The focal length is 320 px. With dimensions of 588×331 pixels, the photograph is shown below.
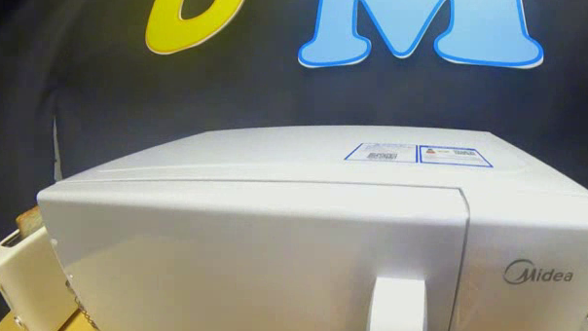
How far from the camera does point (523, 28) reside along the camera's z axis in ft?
1.072

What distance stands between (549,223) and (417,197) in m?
0.048

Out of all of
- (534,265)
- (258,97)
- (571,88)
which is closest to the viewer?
(534,265)

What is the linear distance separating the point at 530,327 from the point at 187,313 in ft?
0.564

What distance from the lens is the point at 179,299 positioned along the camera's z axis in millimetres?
149

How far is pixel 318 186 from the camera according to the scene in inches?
4.67

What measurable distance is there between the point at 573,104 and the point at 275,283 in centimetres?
46.2

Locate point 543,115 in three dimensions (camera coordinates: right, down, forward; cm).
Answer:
(32.8, -10.2, 34.0)

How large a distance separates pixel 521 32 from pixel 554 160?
0.732 feet

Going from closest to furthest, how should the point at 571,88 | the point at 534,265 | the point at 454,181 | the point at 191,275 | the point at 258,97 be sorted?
the point at 534,265 < the point at 454,181 < the point at 191,275 < the point at 571,88 < the point at 258,97

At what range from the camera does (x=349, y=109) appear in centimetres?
46.4

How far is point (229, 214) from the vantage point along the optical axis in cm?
11.9

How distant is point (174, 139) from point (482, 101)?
533 mm

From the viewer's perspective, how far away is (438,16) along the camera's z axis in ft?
1.241

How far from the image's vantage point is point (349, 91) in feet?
1.504

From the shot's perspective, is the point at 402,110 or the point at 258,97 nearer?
the point at 402,110

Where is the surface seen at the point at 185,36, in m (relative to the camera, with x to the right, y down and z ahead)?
(-0.234, -0.295, 0.555)

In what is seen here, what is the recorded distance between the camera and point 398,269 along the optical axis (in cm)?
10.0

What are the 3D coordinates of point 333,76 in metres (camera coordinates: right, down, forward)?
(0.049, -0.154, 0.464)

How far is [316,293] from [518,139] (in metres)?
0.402

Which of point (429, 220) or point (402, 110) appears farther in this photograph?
point (402, 110)

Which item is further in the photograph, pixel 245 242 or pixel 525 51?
pixel 525 51

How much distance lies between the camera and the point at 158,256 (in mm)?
144
